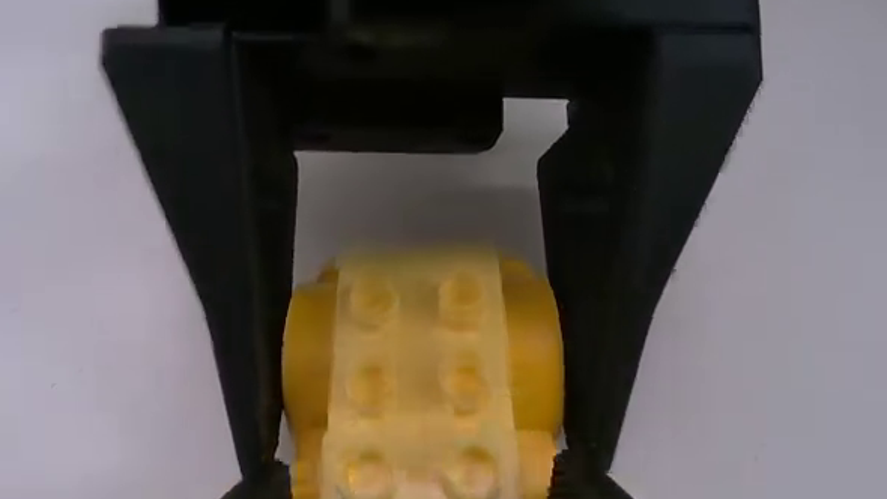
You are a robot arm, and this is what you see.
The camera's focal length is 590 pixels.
> How far is the yellow curved block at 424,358 in front of your fingers, counting only the direction they point? Answer in cm.
About 1.4 centimetres, forward only.
> sideways + vertical offset from gripper axis to the yellow curved block
Answer in cm.
0.1 centimetres to the right and 1.6 centimetres up.
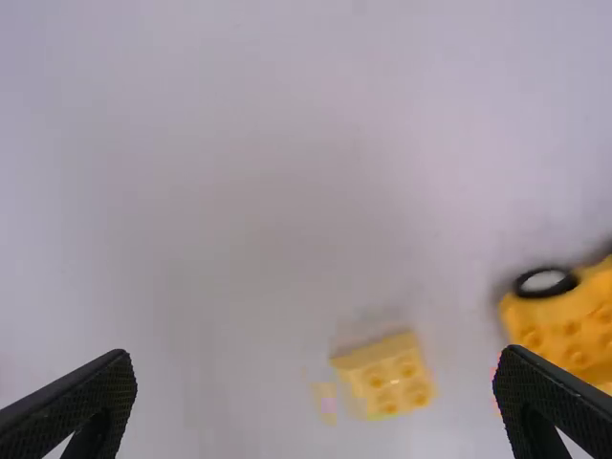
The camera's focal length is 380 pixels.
> How far is the small yellow block at 387,377 in front of your fingers, counting only the direction they point? Answer in cm.
About 6.5 centimetres, forward only.
> sideways + vertical offset from gripper axis to the small yellow block at 387,377
Answer in cm.
3.6 centimetres to the right and 7.3 centimetres down.
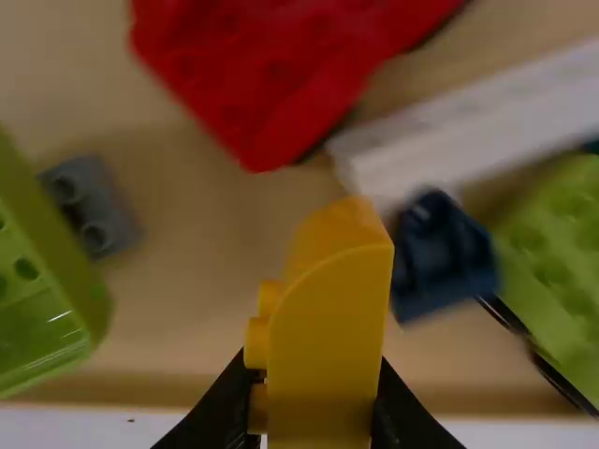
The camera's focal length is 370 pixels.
> sideways + vertical offset from gripper axis to the green block at 38,317
Answer in cm.
6.8 centimetres to the left and 1.3 centimetres up.
